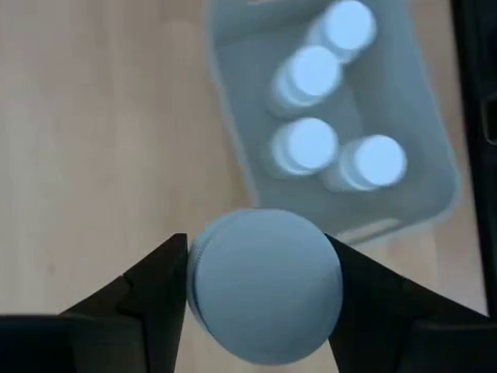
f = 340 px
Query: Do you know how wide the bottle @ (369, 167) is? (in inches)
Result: 1.4 in
